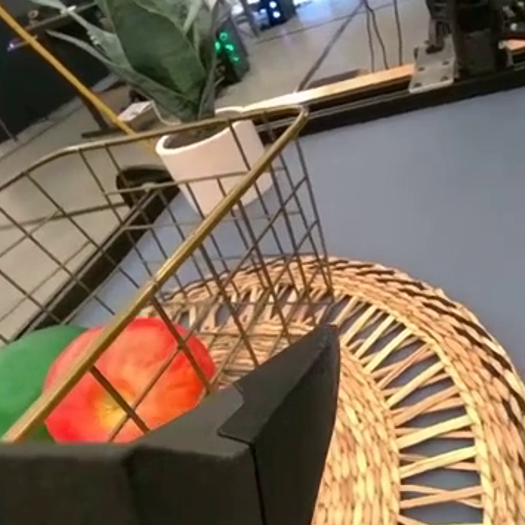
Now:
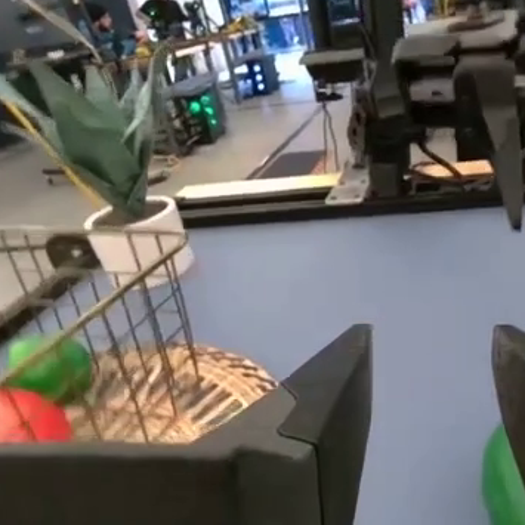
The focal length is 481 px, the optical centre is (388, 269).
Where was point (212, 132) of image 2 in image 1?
[237, 70]
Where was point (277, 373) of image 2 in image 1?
[418, 274]
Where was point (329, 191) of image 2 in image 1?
[409, 80]
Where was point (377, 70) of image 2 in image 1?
out of view
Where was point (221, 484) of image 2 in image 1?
on the gripper
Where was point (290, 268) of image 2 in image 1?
[391, 165]
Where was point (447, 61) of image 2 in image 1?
out of view
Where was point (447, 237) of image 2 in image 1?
out of view
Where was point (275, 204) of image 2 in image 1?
[351, 104]
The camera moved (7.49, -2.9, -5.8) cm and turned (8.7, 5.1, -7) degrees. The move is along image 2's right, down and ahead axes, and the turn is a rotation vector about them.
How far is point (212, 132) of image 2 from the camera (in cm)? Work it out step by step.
Same point in image 1: (237, 70)
Lens distortion: small
Without the rotation = (237, 70) rotated by (-8.7, -5.1, 7) degrees = (219, 128)
Shift in x = 219 - 212 = 7 px, too small to triangulate
Depth by eye ≈ 422.0 cm
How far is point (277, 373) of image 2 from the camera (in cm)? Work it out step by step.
Same point in image 1: (418, 274)
Lens distortion: small
Without the rotation = (418, 274) rotated by (-8.7, -5.1, 7) degrees = (370, 349)
Shift in x = 370 - 277 = 93 px
Pixels from centre = 370 - 388 = -18 px
Depth = (focal length · move right - pixels from centre · move ahead) / shift = (481 · 7.49 - (-18) · (-5.8)) / 93 = (3602.69 - 104.4) / 93 = 3498.29 / 93 = 37.6 cm
